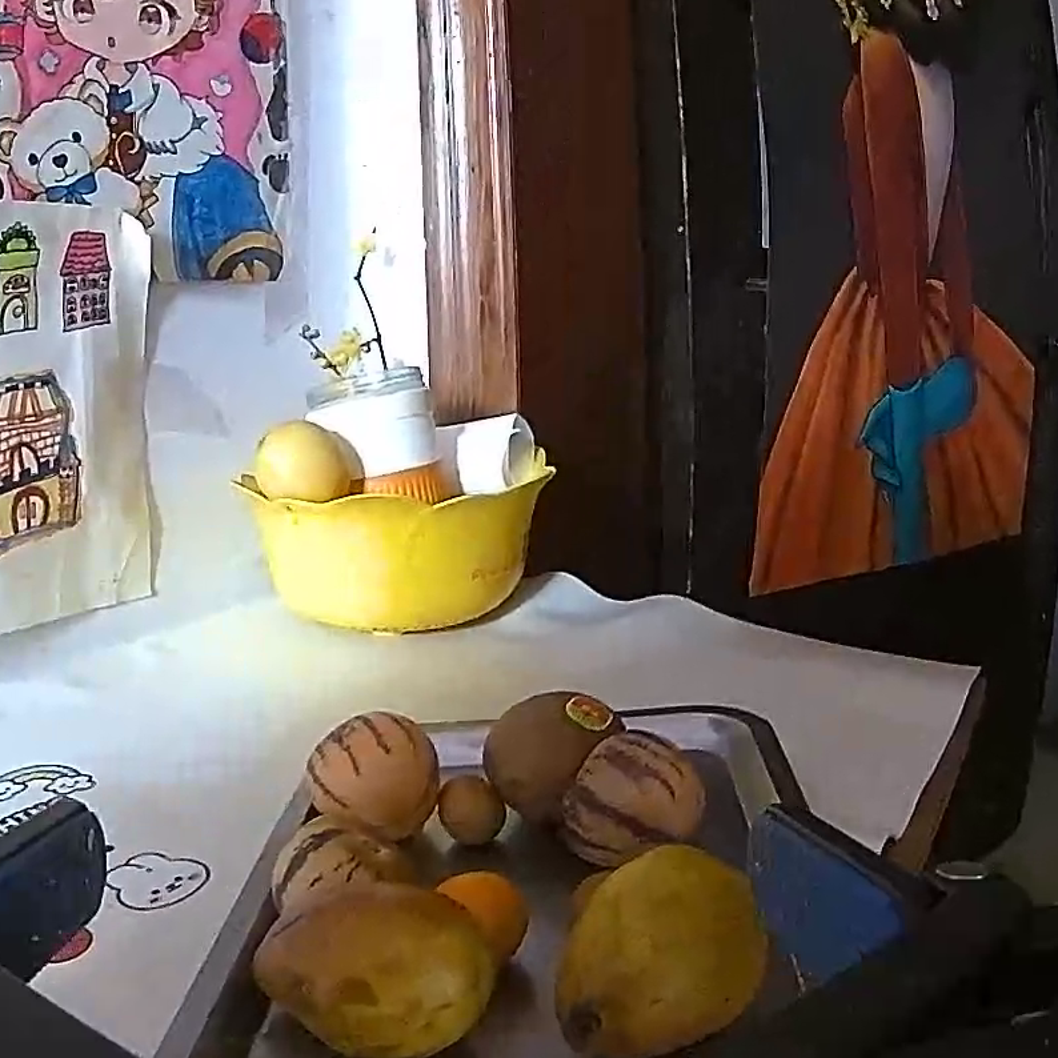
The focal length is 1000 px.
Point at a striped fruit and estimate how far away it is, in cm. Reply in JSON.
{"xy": [371, 770], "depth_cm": 37.2}
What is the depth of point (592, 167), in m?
0.76
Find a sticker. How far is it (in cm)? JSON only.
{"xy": [588, 713], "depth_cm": 38.1}
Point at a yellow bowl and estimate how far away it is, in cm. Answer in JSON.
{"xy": [400, 561], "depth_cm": 59.2}
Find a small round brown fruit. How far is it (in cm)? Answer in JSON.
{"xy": [468, 806], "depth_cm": 37.7}
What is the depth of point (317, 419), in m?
0.61
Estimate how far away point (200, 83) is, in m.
0.62
